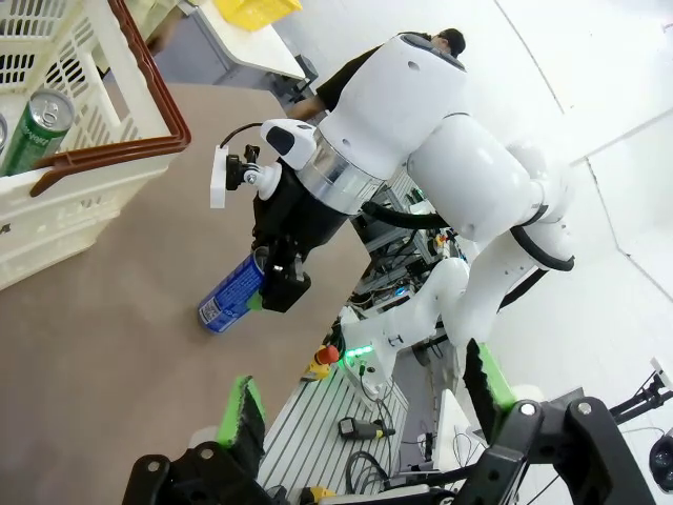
**Depth estimate for the basket at (x=105, y=158), please.**
0.22 m.

**How much farther from the camera is the blue can at (x=229, y=295) than the green can at (x=32, y=129)?**
0.22 m.

**How far is the surface at (x=143, y=142) from me, looking through this camera?**
0.25 m.

**At what distance from the camera does the surface at (x=562, y=342) appear?**
3.19 m.

